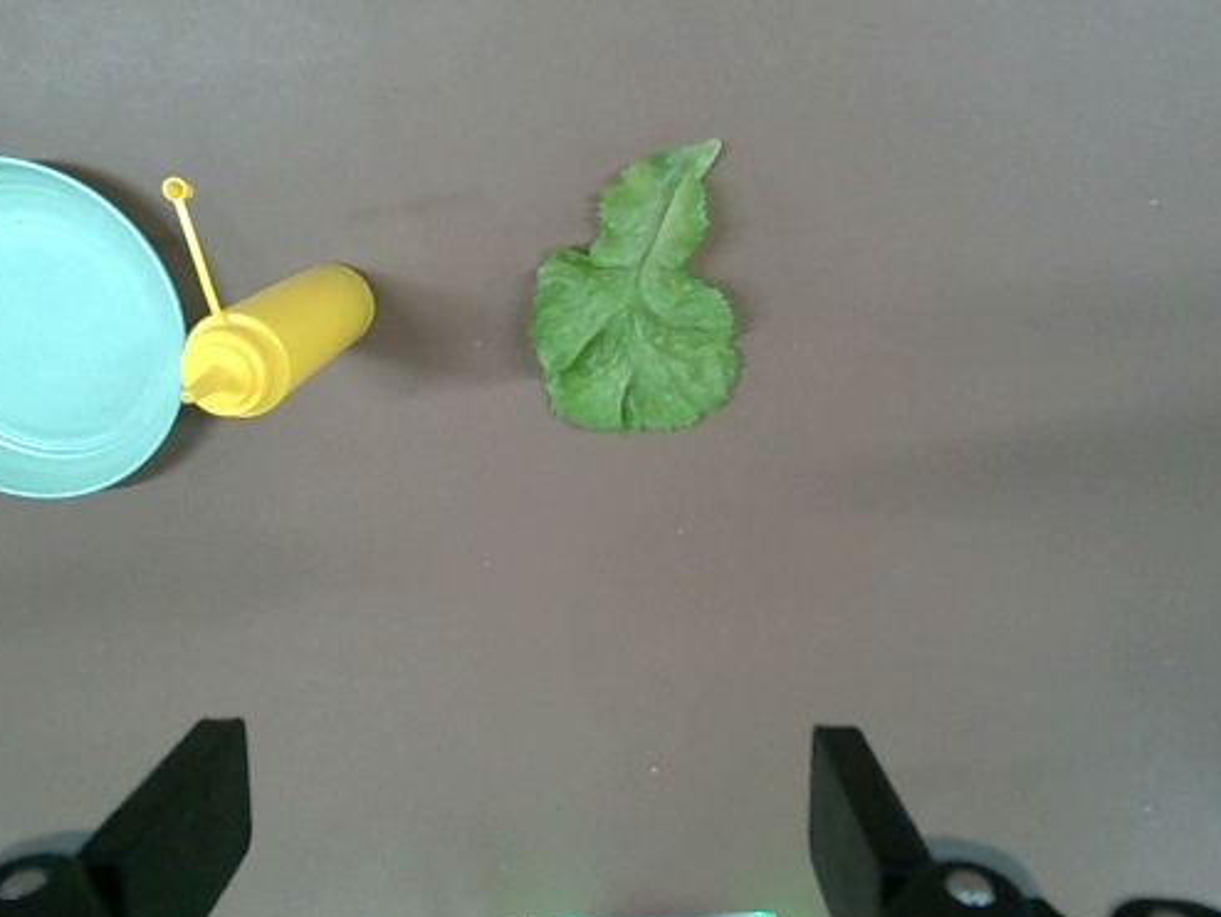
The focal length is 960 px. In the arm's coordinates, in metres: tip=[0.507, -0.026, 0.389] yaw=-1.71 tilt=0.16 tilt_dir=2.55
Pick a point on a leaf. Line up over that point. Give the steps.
Leaf: at (631, 334)
Going straight down, the gripper lands at: (622, 331)
Error right in the picture ≈ 0.004 m
Error up in the picture ≈ -0.002 m
Picture right, in the arm's axes = (cos(yaw), sin(yaw)) = (cos(-1.71), sin(-1.71)) = (-0.139, -0.990)
Picture up, in the arm's axes = (-sin(yaw), cos(yaw)) = (0.990, -0.139)
Move = error right × picture right + error up × picture up = 0.004 × (-0.139, -0.990) + (-0.002) × (0.990, -0.139) = (-0.003, -0.004) m
Goal = tip + move = (0.507, -0.026) + (-0.003, -0.004) = (0.504, -0.030) m
Length of the move = √((-0.003)² + (-0.004)²) = 0.005 m
Lined up to begin with (within 0.02 m)? 0.005 < 0.02, so yes
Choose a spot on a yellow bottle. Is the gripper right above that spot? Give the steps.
Yellow bottle: at (258, 347)
Going straight down, the gripper lands at: (622, 331)
Error right in the picture ≈ -0.150 m
Error up in the picture ≈ 0.019 m
Picture right, in the arm's axes = (cos(yaw), sin(yaw)) = (cos(-1.71), sin(-1.71)) = (-0.139, -0.990)
Picture up, in the arm's axes = (-sin(yaw), cos(yaw)) = (0.990, -0.139)
Move = error right × picture right + error up × picture up = -0.150 × (-0.139, -0.990) + 0.019 × (0.990, -0.139) = (0.040, 0.146) m
Goal = tip + move = (0.507, -0.026) + (0.040, 0.146) = (0.547, 0.120) m
Length of the move = √(0.040² + 0.146²) = 0.151 m
Lined up (within 0.02 m)? 0.151 ≥ 0.02, so no
